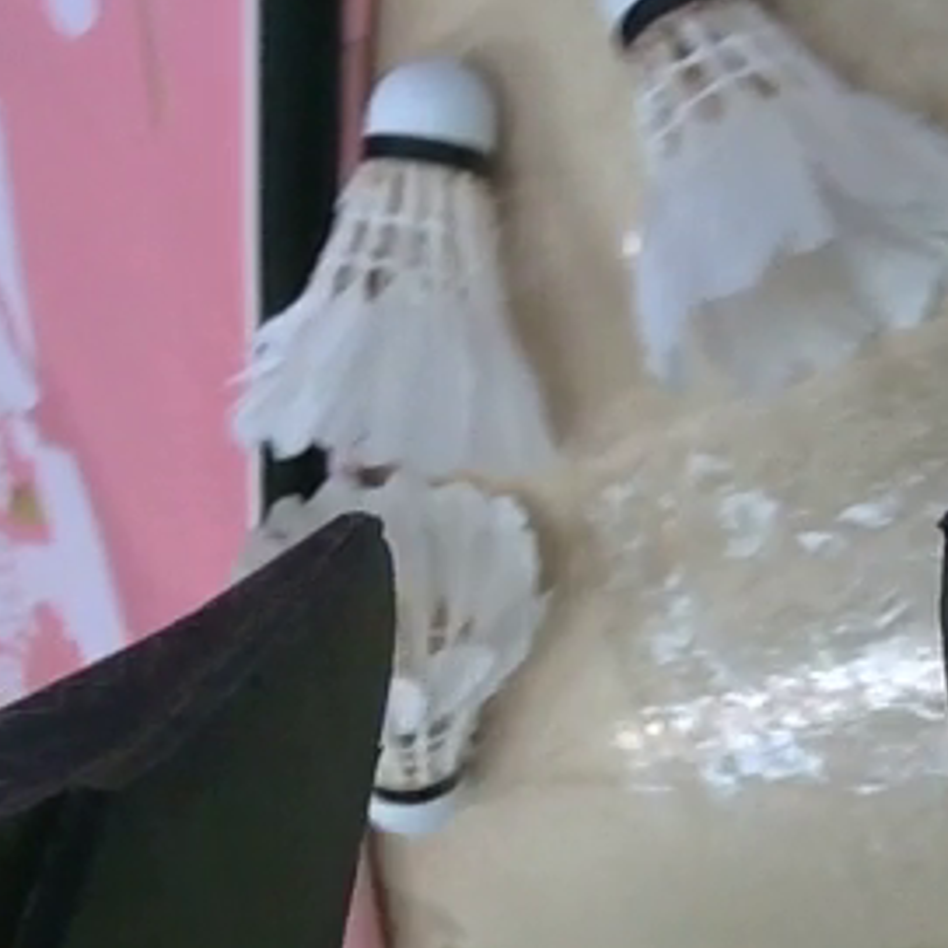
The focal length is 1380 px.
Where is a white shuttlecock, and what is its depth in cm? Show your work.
Pixel: (390, 365)
Endpoints: (393, 71), (393, 463)
Size in pixels = 463 − 71 = 392 px
Actual size ≈ 7.9 cm
Distance from the camera = focal length × actual size ÷ size in pixels = 1380 × 7.9 ÷ 392 = 27.8 cm
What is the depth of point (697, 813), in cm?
30.6
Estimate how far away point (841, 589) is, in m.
0.28
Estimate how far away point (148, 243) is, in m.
0.32
